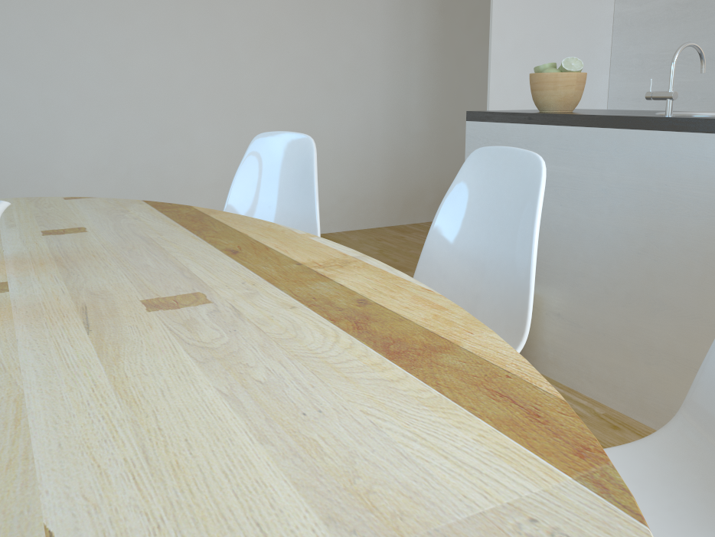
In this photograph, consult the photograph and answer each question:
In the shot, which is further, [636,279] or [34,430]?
[636,279]

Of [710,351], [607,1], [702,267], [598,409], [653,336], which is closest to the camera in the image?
[710,351]

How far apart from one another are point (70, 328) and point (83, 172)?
11.8ft

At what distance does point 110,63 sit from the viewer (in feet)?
13.4

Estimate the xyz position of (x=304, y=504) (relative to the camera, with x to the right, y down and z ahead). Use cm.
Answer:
(-4, 17, 50)

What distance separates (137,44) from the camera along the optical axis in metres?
4.13

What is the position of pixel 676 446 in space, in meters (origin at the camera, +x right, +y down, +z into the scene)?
(0.49, 0.27, 1.06)

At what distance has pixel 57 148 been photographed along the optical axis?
13.3 feet

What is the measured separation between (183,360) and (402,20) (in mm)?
4674

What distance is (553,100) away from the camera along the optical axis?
8.00 ft

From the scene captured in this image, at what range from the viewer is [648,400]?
7.01 feet

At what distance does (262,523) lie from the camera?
482 millimetres

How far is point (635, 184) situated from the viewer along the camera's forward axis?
2.06 meters

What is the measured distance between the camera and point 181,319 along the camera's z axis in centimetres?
91

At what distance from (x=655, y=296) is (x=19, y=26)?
3.65m

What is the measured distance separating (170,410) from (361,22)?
15.1 feet

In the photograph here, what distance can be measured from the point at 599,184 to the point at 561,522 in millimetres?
1870

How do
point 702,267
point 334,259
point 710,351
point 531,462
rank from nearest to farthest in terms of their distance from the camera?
1. point 531,462
2. point 710,351
3. point 334,259
4. point 702,267

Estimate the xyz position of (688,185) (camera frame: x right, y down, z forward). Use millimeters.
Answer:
(932, -233, 1907)

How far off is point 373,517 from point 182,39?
4.26 m

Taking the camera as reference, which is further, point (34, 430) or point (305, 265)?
point (305, 265)

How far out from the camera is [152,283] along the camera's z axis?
108 centimetres

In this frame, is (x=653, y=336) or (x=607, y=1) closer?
(x=653, y=336)
